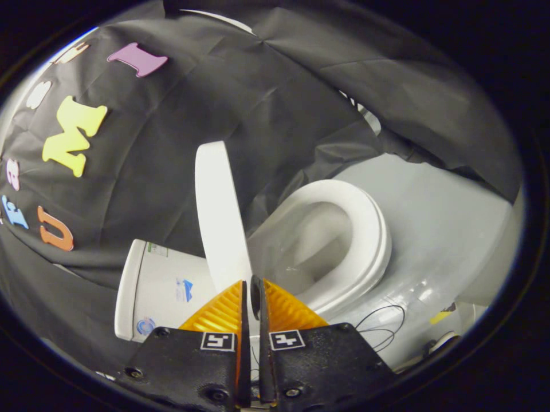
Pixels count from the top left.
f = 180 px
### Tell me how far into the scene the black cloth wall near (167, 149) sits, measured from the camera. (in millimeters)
Roughly 692 mm.

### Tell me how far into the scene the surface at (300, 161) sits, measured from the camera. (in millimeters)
Roughly 1042 mm.

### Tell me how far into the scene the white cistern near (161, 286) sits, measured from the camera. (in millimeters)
Roughly 354 mm.

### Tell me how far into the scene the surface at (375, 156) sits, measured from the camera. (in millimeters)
Roughly 855 mm.

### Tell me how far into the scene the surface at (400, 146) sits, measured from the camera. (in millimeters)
Roughly 699 mm.

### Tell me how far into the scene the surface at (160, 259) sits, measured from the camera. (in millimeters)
Roughly 431 mm.

